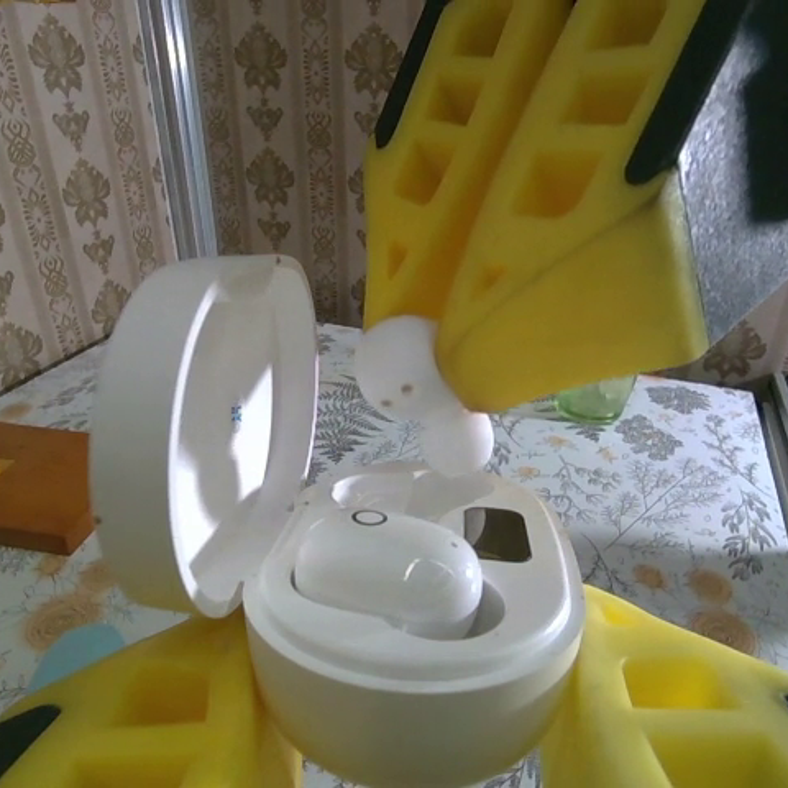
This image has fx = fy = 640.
Q: How long is the seated earbud near (404, 570) physically?
A: 0.021 m
Q: At what distance from the camera does the seated earbud near (404, 570) appear?
A) 0.067 m
B) 0.042 m
C) 0.026 m
D) 0.017 m
A: A) 0.067 m
Q: What is the direct line distance between the seated earbud near (404, 570) and the charging case near (207, 398)?
A) 0.066 m
B) 0.036 m
C) 0.122 m
A: B) 0.036 m
